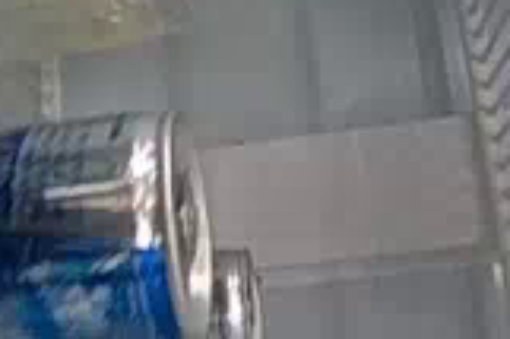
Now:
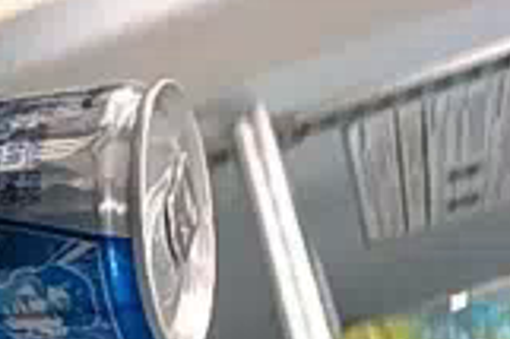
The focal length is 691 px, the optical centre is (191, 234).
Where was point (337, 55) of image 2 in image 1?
out of view
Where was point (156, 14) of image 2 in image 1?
out of view
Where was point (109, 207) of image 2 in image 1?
moved
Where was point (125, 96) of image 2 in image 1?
moved
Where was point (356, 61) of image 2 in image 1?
out of view
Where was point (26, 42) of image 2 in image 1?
out of view
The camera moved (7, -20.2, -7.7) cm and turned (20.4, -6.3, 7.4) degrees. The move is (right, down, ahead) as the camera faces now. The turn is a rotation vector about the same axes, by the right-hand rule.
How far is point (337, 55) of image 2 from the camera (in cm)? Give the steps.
Same point in image 1: out of view, so can't triangulate
Depth by eye ≈ 31.2 cm
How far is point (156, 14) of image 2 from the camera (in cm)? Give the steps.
Same point in image 1: out of view, so can't triangulate
Depth by eye ≈ 28.6 cm
